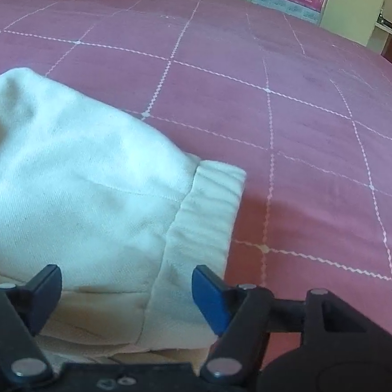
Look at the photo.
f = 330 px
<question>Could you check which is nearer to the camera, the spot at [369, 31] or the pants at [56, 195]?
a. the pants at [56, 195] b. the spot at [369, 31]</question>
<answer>a. the pants at [56, 195]</answer>
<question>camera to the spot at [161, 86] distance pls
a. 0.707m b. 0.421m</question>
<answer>b. 0.421m</answer>
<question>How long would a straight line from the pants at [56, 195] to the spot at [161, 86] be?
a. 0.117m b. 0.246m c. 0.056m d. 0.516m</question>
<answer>b. 0.246m</answer>
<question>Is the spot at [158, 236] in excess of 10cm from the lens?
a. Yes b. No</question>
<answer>a. Yes</answer>
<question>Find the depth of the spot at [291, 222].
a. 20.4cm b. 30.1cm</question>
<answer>b. 30.1cm</answer>
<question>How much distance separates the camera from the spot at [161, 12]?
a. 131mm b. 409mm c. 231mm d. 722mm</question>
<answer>d. 722mm</answer>
